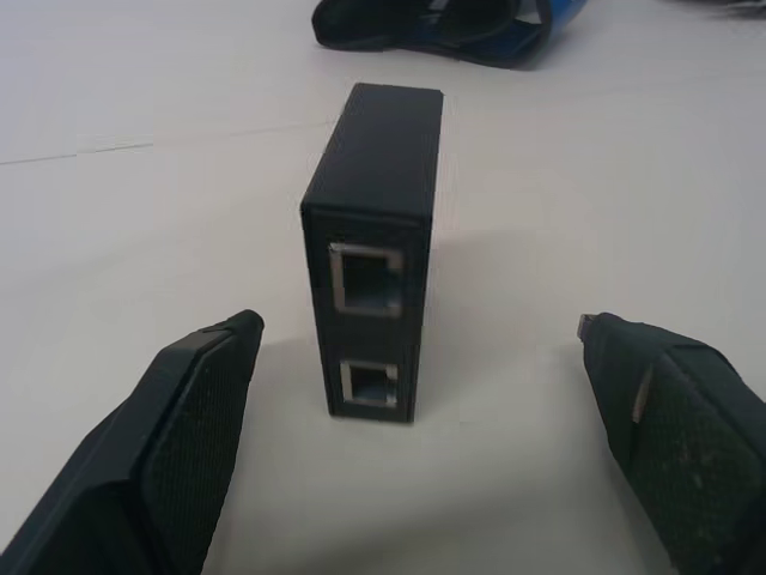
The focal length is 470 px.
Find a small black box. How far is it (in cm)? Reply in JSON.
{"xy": [372, 240], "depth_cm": 7.1}
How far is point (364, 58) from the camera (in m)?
0.253
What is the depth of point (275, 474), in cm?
9.2
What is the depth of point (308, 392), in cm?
10.5
